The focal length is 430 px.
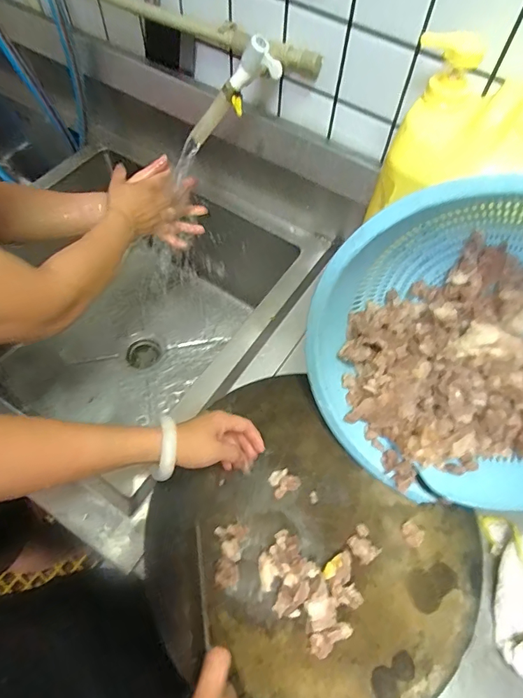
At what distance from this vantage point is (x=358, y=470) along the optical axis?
0.552m

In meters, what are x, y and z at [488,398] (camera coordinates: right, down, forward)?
(0.271, 0.060, 0.508)

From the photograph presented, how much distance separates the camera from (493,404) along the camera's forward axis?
510 mm

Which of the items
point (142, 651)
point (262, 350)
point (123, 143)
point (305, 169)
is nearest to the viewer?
point (142, 651)

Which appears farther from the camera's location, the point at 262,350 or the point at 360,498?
the point at 262,350

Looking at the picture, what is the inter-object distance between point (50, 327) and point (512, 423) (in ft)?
1.842

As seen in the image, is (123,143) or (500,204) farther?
(123,143)

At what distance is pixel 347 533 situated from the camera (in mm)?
513

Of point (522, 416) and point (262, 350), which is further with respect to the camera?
point (262, 350)

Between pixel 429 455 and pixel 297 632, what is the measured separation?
0.814 feet

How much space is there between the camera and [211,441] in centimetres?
47.5

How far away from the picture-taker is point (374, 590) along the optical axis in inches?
18.98

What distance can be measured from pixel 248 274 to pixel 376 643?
3.247ft

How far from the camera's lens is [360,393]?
22.06 inches

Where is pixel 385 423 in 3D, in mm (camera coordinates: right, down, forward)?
(159, 97, 549)

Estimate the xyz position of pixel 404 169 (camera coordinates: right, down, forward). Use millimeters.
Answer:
(170, -213, 511)

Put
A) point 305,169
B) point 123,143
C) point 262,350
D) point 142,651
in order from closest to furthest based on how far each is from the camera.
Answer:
point 142,651
point 262,350
point 305,169
point 123,143

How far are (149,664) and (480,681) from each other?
1.211 feet

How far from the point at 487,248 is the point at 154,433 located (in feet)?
1.394

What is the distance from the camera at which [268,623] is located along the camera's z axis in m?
0.465

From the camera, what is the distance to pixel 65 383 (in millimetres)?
934

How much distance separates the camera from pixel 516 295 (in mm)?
484

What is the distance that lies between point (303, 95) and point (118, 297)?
0.596 metres
